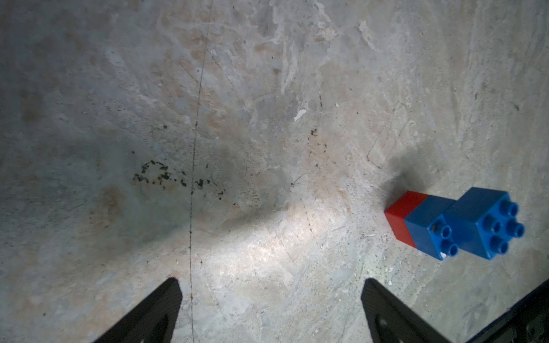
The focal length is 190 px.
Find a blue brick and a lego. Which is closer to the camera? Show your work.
Blue brick: at (429, 230), depth ≈ 13.7 cm
Lego: at (399, 210), depth ≈ 16.3 cm
Depths: 13.7 < 16.3
Closer: blue brick
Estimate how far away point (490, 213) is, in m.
0.123
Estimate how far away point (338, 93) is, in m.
0.153
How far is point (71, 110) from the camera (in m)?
0.112
